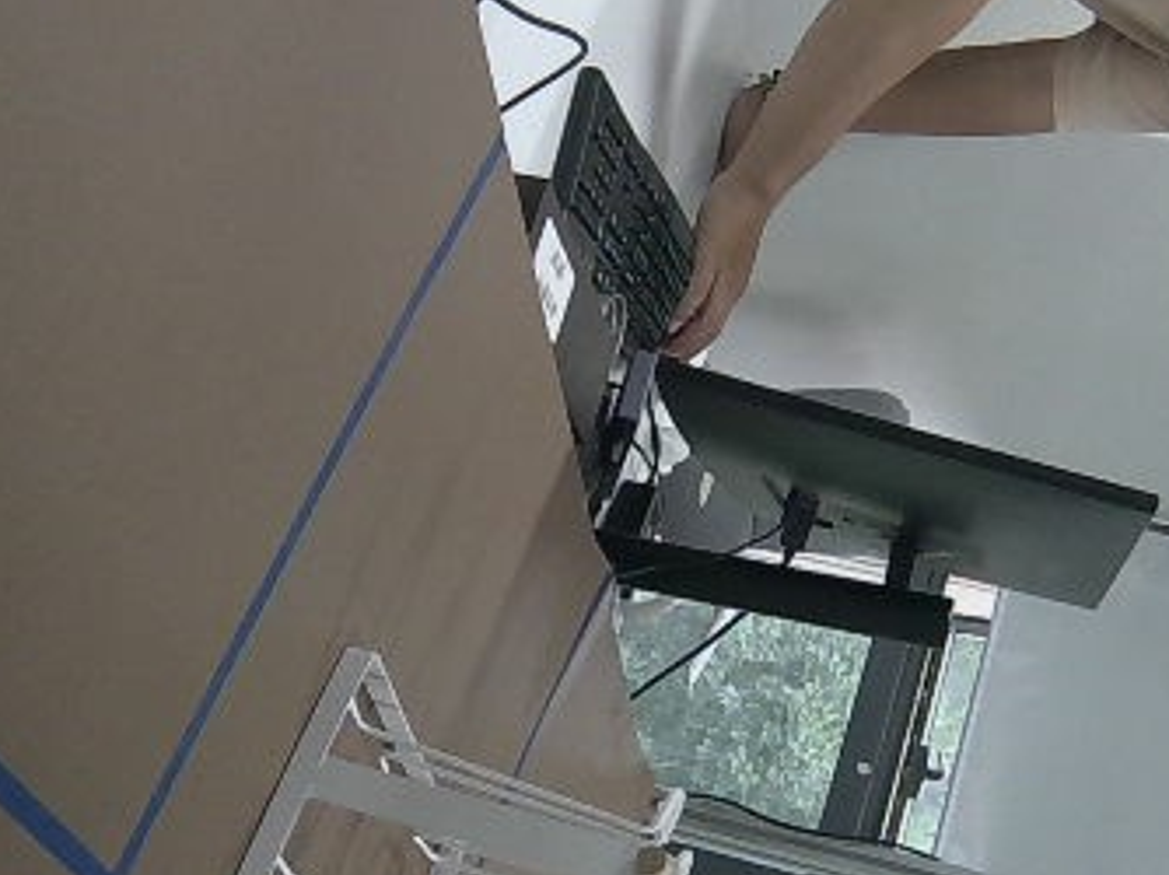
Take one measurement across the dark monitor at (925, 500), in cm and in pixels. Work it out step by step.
Real size ≈ 31.2 cm
Edge pixels: (683, 433), (1125, 556)
Size in pixels = √((1125 - 683)² + (556 - 433)²) = 459 px
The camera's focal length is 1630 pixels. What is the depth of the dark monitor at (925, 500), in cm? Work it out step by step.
Distance from the camera = focal length · real size / size in pixels = 1630 · 31.2 / 459 = 110.8 cm
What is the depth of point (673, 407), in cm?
107.2
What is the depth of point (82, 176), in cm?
47.9
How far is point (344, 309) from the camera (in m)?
0.661
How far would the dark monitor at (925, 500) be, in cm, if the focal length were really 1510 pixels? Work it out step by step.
Distance from the camera = focal length · real size / size in pixels = 1510 · 31.2 / 459 = 102.6 cm
